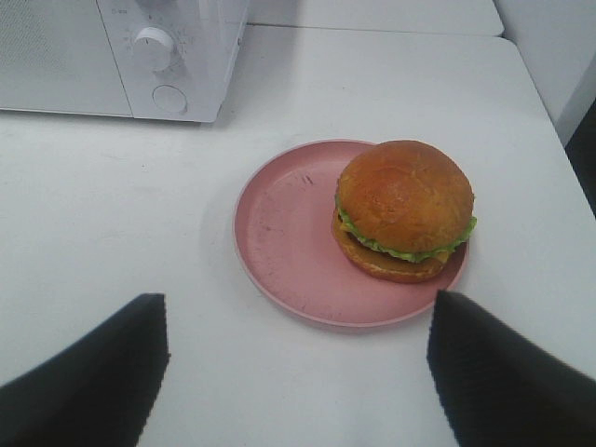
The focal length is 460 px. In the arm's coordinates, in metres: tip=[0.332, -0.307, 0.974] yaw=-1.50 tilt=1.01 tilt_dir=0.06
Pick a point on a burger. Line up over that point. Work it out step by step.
Burger: pixel (404, 210)
Spot straight below the gripper: below the image
Offset right in the image ≈ 0.086 m
Offset up in the image ≈ 0.153 m
Image right, in the arm's axes = (cos(yaw), sin(yaw)) = (cos(-1.50), sin(-1.50)) = (0.071, -0.997)
Image up, in the arm's axes = (-sin(yaw), cos(yaw)) = (0.997, 0.071)
Move = offset right × image right + offset up × image up = 0.086 × (0.071, -0.997) + 0.153 × (0.997, 0.071) = (0.159, -0.075) m
Target = tip + move = (0.332, -0.307) + (0.159, -0.075) = (0.491, -0.382) m
Length of the move = √(0.159² + (-0.075)²) = 0.176 m
Lined up before the move (within 0.02 m)? 0.176 ≥ 0.02, so no
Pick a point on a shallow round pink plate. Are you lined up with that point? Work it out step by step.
Shallow round pink plate: pixel (279, 232)
Spot straight below the gripper: below the image
Offset right in the image ≈ -0.006 m
Offset up in the image ≈ 0.195 m
Image right, in the arm's axes = (cos(yaw), sin(yaw)) = (cos(-1.50), sin(-1.50)) = (0.071, -0.997)
Image up, in the arm's axes = (-sin(yaw), cos(yaw)) = (0.997, 0.071)
Move = offset right × image right + offset up × image up = -0.006 × (0.071, -0.997) + 0.195 × (0.997, 0.071) = (0.194, 0.020) m
Target = tip + move = (0.332, -0.307) + (0.194, 0.020) = (0.526, -0.287) m
Length of the move = √(0.194² + 0.020²) = 0.195 m
Lined up (within 0.02 m)? 0.195 ≥ 0.02, so no
